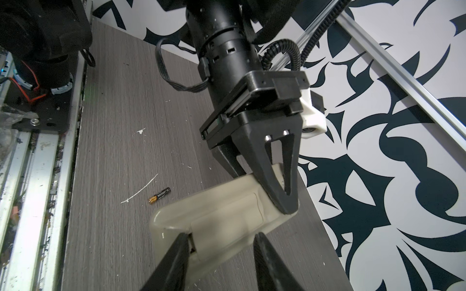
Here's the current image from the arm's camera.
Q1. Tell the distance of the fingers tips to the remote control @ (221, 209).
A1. Around 2.4 cm, I'd say.

